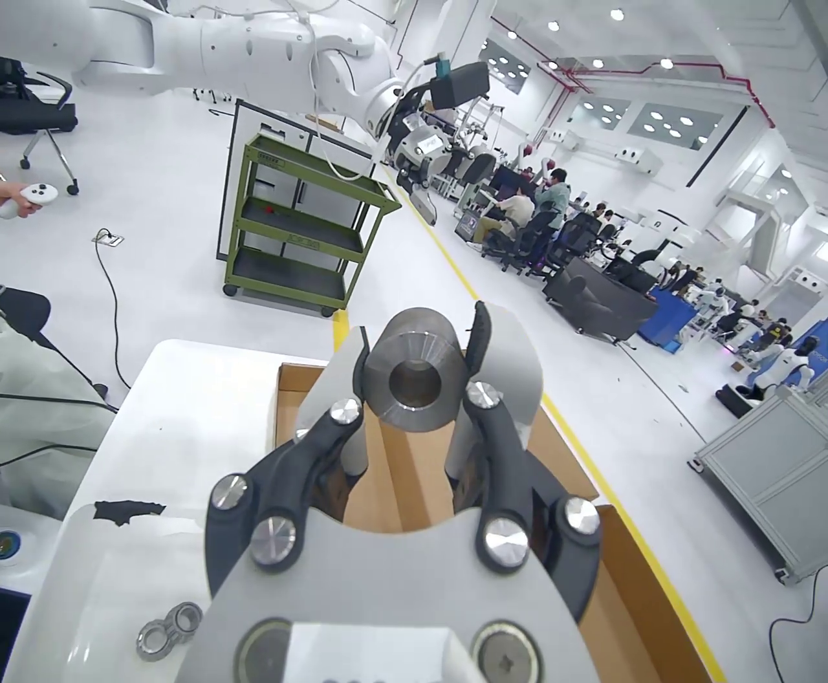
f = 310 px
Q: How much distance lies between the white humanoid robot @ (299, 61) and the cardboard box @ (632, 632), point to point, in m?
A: 0.75 metres
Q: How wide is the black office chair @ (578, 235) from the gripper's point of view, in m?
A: 0.39 metres
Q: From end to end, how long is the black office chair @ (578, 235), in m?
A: 0.75 metres
